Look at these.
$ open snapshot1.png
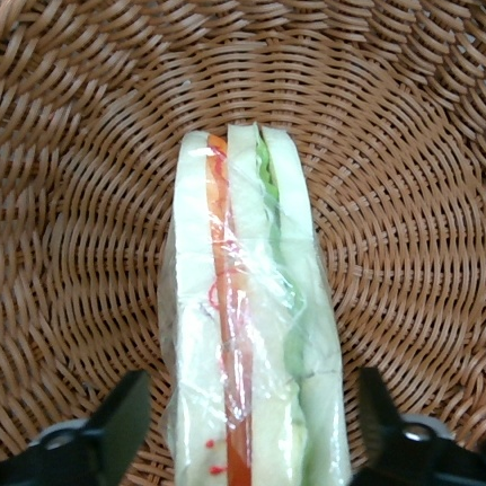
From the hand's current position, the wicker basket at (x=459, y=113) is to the right.
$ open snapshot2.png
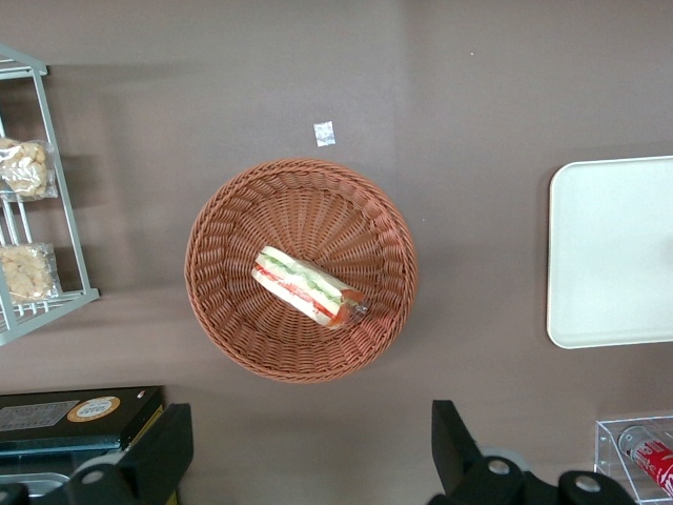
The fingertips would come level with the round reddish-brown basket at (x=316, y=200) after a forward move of 39.8 cm.
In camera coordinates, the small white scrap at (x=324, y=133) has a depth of 54.3 cm.
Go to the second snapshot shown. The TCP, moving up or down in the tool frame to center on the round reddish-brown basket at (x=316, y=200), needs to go 6.5 cm up.
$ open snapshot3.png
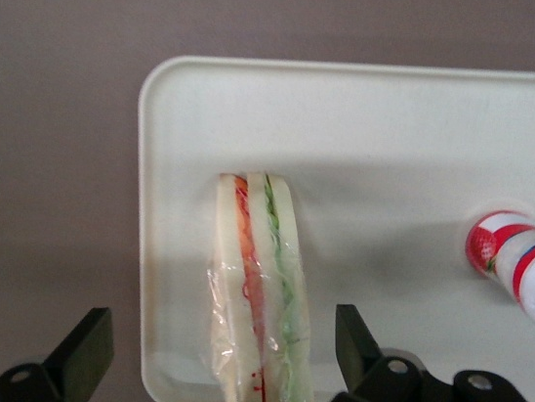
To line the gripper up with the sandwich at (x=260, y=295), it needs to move 1.8 cm to the right.
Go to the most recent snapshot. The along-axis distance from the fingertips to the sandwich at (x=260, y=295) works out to 4.7 cm.
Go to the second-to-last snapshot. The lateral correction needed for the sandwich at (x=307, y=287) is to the left.
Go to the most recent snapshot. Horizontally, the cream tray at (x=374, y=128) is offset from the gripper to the right.
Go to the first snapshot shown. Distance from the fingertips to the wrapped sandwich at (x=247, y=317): 4.1 cm.
